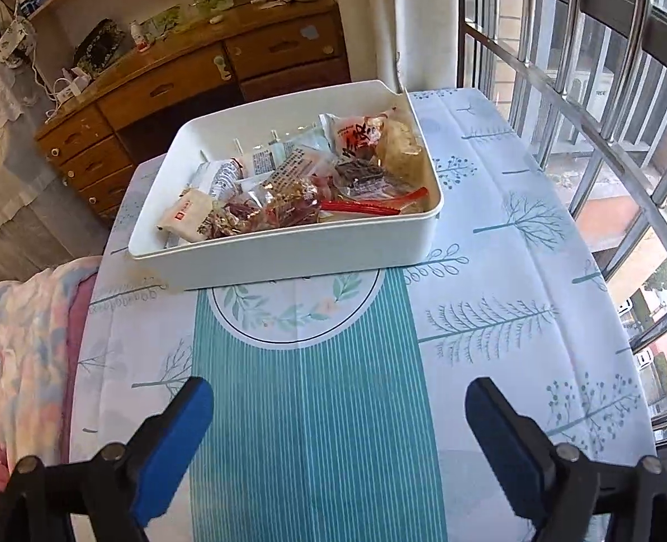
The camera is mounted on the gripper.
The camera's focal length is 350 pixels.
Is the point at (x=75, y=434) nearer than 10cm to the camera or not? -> nope
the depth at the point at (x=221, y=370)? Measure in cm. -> about 32.1cm
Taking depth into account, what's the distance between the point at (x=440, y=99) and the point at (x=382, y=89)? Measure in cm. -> about 15.6cm
